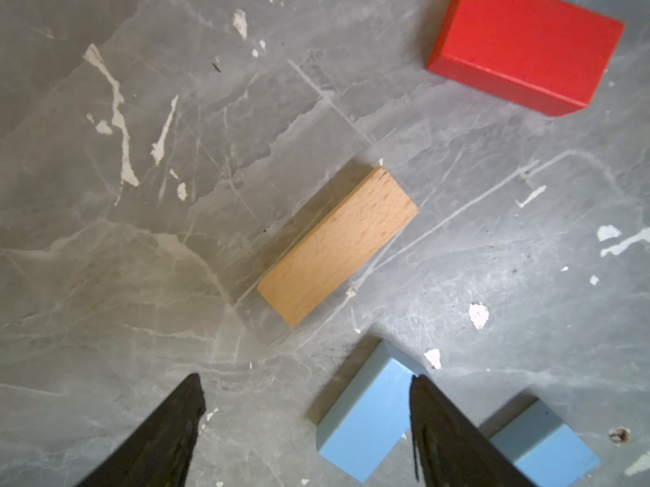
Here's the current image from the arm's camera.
If you measured from the camera, how much farther would the spot at pixel (x=319, y=365) be than the spot at pixel (x=547, y=81) in inches? Digits only.
Answer:
1.3
From where this photo was taken, how far away is the spot at pixel (x=595, y=110) in inches? Digits only.
Answer:
5.0
Camera distance of the spot at pixel (x=115, y=365) in inches? Digits only.
Answer:
5.5
Tell me how far it is between the spot at pixel (x=107, y=110) and the spot at pixel (x=115, y=365). (in inches) Digits only.
Answer:
4.9
How far away from the viewer does the spot at pixel (x=107, y=110) sit in inches? Digits only.
Answer:
4.6
Need depth of the spot at pixel (x=103, y=85) from the camera. (in inches) Digits only.
Answer:
4.6
